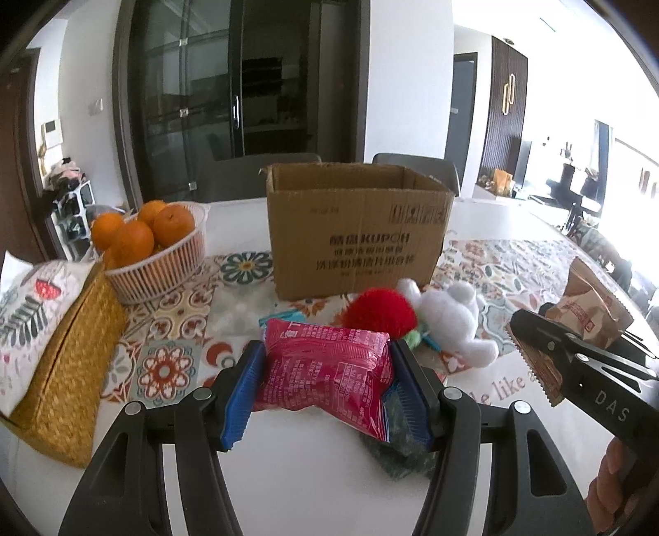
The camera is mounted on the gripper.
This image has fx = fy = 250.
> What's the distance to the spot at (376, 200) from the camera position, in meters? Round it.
Its depth is about 0.27 meters.
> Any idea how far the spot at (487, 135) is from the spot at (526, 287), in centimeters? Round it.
Around 276 centimeters, point to point.
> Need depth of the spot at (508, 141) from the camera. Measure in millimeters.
2106 millimeters, roughly.
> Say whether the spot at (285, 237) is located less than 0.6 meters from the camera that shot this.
Yes.
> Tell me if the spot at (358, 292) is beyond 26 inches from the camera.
No.
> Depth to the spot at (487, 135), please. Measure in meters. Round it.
Approximately 2.08 meters.
